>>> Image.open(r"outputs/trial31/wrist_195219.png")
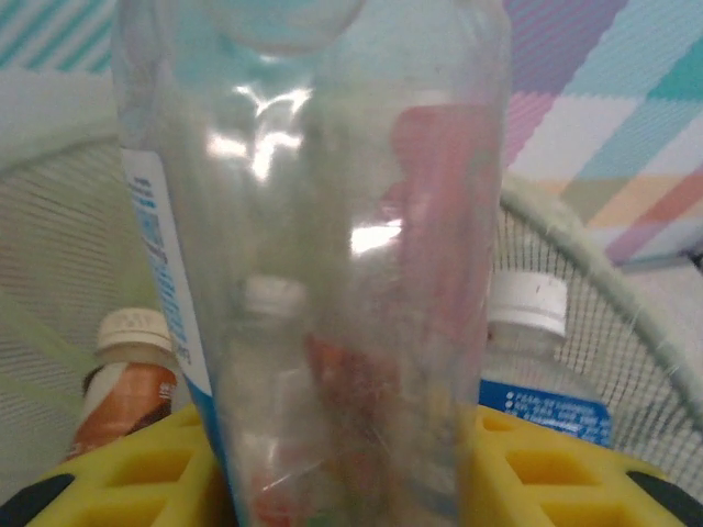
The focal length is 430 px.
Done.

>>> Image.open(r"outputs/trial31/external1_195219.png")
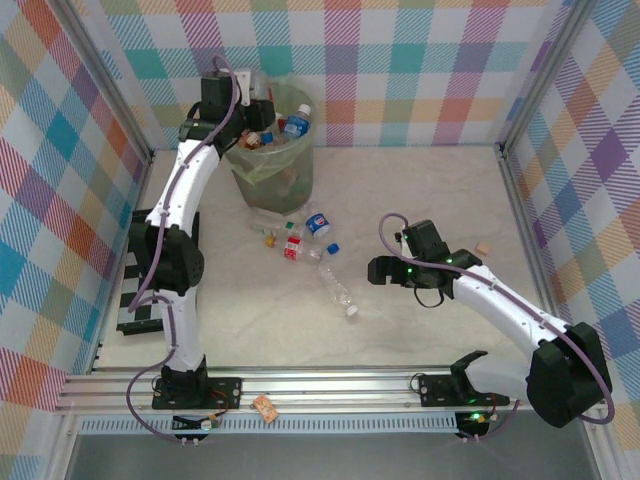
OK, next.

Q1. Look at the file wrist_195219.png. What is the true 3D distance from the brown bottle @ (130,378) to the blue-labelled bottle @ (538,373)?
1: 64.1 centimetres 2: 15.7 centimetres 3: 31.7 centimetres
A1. 2: 15.7 centimetres

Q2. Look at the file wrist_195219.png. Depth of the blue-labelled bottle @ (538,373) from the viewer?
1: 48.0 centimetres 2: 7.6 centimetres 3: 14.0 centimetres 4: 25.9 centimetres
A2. 3: 14.0 centimetres

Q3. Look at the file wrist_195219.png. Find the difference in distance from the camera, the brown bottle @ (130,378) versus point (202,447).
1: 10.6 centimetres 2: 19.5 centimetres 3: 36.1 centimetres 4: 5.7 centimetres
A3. 1: 10.6 centimetres

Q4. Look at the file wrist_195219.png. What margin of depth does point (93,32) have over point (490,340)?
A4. 2.6 centimetres

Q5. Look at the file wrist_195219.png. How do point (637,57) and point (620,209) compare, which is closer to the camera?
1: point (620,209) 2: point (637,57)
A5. 2: point (637,57)

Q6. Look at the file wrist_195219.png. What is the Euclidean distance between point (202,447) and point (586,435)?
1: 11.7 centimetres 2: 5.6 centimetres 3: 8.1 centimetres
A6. 1: 11.7 centimetres

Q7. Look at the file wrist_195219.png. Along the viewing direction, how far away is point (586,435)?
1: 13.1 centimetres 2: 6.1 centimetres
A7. 1: 13.1 centimetres

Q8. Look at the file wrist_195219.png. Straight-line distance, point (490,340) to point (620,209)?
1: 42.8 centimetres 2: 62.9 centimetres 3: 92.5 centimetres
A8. 1: 42.8 centimetres

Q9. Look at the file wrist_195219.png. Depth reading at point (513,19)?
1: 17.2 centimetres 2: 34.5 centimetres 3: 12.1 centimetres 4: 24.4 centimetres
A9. 4: 24.4 centimetres

